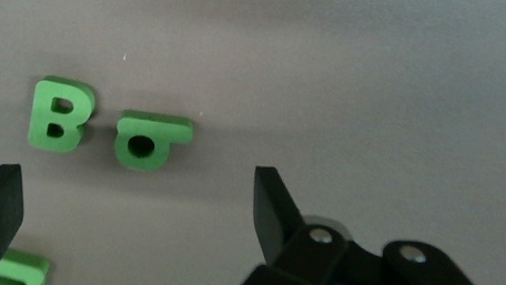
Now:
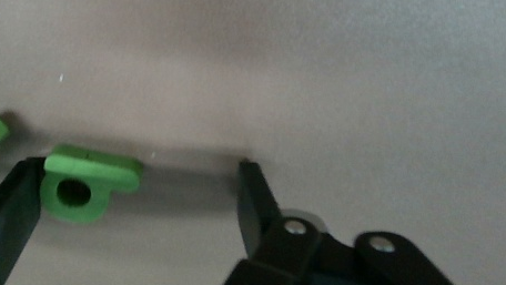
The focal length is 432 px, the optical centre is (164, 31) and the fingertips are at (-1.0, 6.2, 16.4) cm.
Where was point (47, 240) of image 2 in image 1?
[120, 185]
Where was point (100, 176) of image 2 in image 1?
[161, 132]
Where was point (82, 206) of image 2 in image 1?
[148, 157]
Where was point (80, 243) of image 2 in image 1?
[147, 187]
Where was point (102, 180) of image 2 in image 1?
[163, 135]
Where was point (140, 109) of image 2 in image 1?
[189, 77]
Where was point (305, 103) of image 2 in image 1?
[320, 63]
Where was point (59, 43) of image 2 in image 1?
[121, 30]
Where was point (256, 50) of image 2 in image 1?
[278, 24]
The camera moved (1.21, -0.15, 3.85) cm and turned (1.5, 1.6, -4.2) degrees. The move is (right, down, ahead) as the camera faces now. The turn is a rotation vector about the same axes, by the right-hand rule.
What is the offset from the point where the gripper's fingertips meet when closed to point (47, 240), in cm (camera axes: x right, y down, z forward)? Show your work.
Same point in image 1: (120, 185)
Lens distortion: small
With the camera's turn undone = (120, 185) rotated by (-1.5, -1.6, 4.2) degrees = (96, 194)
Disparity in x = 96 - 47 = 49 px
Pixels from centre = 96 - 164 = -68 px
Depth = (focal length * move right - pixels from centre * move ahead) / disparity = (432 * 1.21 - (-68) * 3.85) / 49 = (522.72 - (-261.8)) / 49 = 784.52 / 49 = 16.0 cm
Right of the camera = (x - centre x) * depth / focal length = (47 - 164) * 16.0 / 432 = -4.3 cm
Down from the camera = (y - centre y) * depth / focal length = (240 - 31) * 16.0 / 432 = 7.7 cm
From the fingertips = (right, down, depth) - fingertips = (-4.3, 7.7, 16.0) - (-1.0, 6.2, 16.4) = (-3.3, 1.5, -0.4) cm
Is that point where the fingertips would close? maybe
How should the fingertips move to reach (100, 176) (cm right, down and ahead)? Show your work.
Same point in image 1: (161, 132)
Lens distortion: small
With the camera's turn undone = (161, 132) rotated by (-1.5, -1.6, 4.2) degrees = (141, 143)
Disparity in x = 141 - 100 = 41 px
Pixels from centre = 141 - 164 = -23 px
Depth = (focal length * move right - pixels from centre * move ahead) / disparity = (432 * 1.21 - (-23) * 3.85) / 41 = (522.72 - (-88.55)) / 41 = 611.27 / 41 = 14.9 cm
Right of the camera = (x - centre x) * depth / focal length = (100 - 164) * 14.9 / 432 = -2.2 cm
Down from the camera = (y - centre y) * depth / focal length = (176 - 31) * 14.9 / 432 = 5.0 cm
From the fingertips = (right, down, depth) - fingertips = (-2.2, 5.0, 14.9) - (-1.0, 6.2, 16.4) = (-1.2, -1.2, -1.5) cm
Is that point where the fingertips would close? maybe
